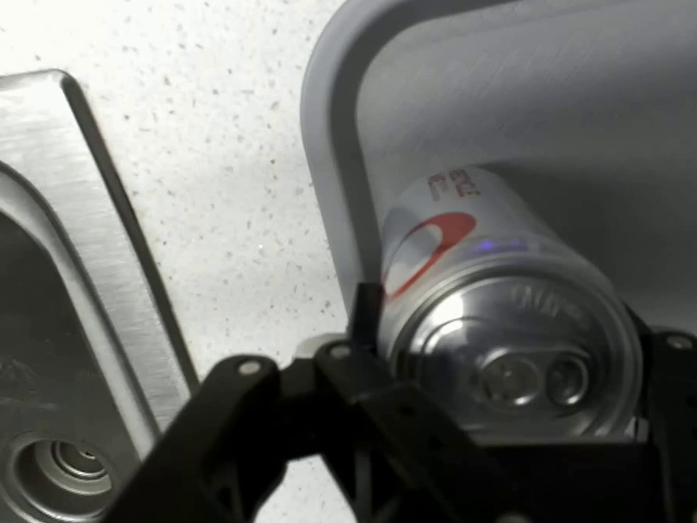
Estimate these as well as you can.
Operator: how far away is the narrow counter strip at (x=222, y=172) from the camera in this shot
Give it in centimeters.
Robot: 24.7
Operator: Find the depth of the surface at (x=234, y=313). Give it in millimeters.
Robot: 275
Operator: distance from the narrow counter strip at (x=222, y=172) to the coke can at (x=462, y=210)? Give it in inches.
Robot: 4.9
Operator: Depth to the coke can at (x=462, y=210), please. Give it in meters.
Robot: 0.161
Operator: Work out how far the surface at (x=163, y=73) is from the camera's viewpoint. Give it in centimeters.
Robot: 23.2
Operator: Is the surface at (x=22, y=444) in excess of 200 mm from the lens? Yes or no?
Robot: Yes.
